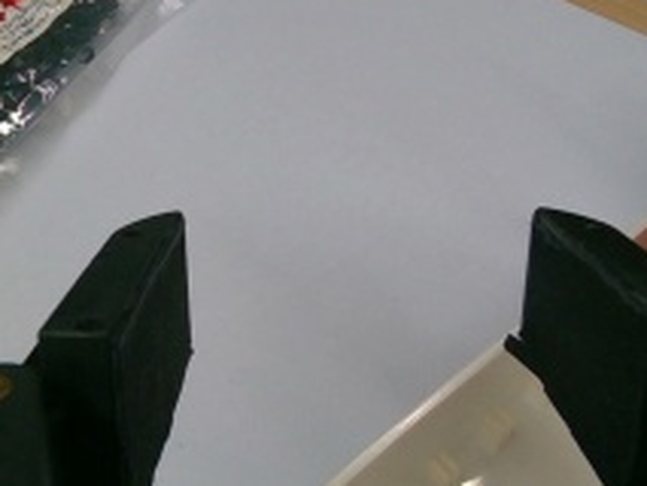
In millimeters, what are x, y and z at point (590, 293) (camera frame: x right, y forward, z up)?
(33, 83, -6)

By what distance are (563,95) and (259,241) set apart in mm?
189

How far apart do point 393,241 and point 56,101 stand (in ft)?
0.63

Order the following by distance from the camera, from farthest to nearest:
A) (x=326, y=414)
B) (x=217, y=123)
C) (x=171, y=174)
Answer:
(x=217, y=123) → (x=171, y=174) → (x=326, y=414)

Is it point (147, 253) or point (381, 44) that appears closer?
point (147, 253)

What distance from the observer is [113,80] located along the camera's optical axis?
364 mm

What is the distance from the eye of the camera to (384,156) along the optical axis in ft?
1.07

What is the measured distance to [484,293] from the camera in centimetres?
27.4

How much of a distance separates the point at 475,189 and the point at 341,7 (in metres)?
0.17

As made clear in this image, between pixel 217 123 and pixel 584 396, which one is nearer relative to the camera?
pixel 584 396

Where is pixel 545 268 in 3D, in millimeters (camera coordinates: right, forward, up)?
(31, 94, -4)

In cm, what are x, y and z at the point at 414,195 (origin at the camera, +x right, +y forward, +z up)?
(4.2, 30.9, 2.2)

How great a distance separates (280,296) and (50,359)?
0.669 feet

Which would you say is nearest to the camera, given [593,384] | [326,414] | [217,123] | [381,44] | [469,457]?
[593,384]

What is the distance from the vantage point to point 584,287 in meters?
0.08

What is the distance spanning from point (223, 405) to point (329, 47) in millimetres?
231

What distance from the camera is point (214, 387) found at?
243 mm

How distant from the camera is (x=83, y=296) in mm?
75

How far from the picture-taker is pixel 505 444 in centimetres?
22.6

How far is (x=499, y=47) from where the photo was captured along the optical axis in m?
0.39

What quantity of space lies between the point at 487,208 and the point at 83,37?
0.24 m

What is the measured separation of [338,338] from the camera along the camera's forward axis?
0.848 ft

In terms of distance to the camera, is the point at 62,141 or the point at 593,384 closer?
the point at 593,384
